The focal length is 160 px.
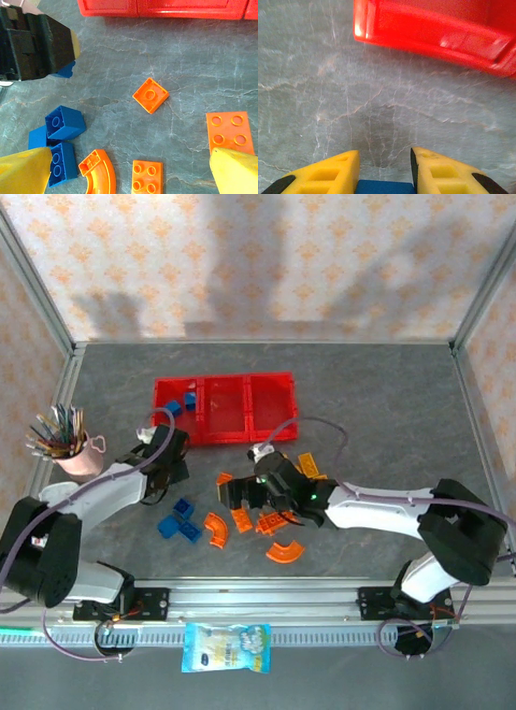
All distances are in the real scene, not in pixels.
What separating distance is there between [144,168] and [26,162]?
121 mm

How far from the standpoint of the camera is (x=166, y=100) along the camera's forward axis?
189 millimetres

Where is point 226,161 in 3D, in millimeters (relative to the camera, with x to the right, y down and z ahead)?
(48, 33, 78)

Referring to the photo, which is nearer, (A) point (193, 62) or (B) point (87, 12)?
(A) point (193, 62)

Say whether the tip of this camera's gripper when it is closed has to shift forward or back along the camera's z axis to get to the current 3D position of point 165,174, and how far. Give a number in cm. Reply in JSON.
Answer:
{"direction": "forward", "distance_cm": 7.1}

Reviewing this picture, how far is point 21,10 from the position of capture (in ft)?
0.480

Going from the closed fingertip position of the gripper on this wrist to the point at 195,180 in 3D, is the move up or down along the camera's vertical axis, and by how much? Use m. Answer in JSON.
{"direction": "down", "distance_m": 0.047}

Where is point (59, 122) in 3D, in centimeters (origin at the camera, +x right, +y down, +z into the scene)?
(-9.0, 3.4, 20.0)

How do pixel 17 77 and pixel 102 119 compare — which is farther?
pixel 102 119

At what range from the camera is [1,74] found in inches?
5.73

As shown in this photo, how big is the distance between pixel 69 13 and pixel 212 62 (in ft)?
1.058

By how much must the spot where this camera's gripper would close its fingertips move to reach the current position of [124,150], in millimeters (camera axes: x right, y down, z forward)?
(-7, 32, 99)

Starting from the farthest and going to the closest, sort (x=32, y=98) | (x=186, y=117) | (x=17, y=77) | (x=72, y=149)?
1. (x=32, y=98)
2. (x=72, y=149)
3. (x=186, y=117)
4. (x=17, y=77)

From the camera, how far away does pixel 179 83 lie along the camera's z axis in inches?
7.40

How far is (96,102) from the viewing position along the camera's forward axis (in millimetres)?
237

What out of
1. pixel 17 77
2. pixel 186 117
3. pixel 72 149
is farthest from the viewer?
pixel 72 149

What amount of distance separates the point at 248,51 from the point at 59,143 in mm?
266

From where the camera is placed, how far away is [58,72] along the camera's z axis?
18.7 centimetres

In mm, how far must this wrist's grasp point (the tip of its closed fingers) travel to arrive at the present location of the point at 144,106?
94

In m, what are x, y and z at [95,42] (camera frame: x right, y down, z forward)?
(-0.063, -0.094, 0.279)

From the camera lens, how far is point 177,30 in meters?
0.211

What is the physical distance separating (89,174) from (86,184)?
2.5 centimetres

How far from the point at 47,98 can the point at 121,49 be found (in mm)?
166

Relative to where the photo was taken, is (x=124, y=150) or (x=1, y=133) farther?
(x=1, y=133)

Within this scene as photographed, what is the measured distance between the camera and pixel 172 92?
0.618 ft

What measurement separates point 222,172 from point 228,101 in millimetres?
99

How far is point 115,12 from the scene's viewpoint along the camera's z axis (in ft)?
0.762
